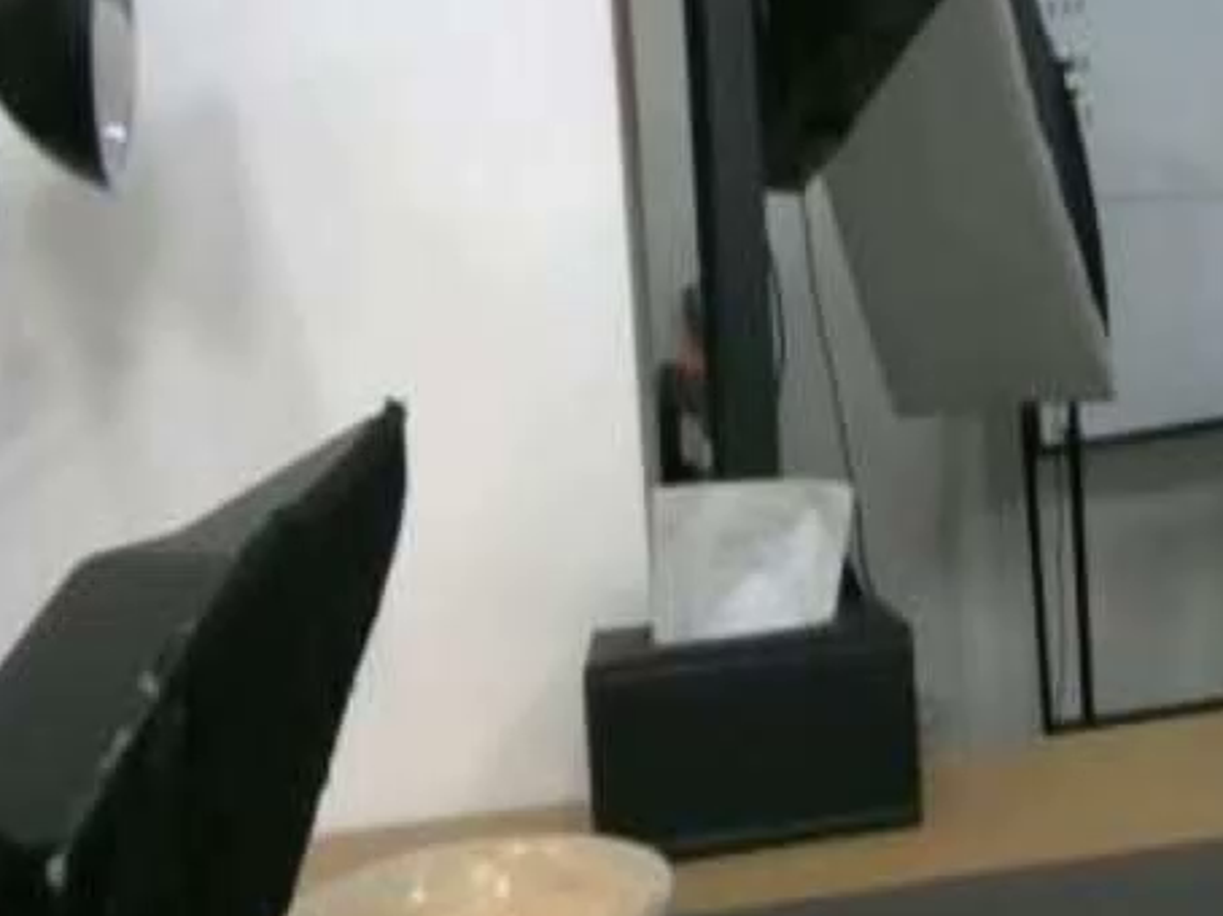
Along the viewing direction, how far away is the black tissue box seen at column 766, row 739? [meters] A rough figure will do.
It's roughly 0.79m from the lens.
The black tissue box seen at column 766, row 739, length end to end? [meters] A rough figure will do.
Looks like 0.20m.
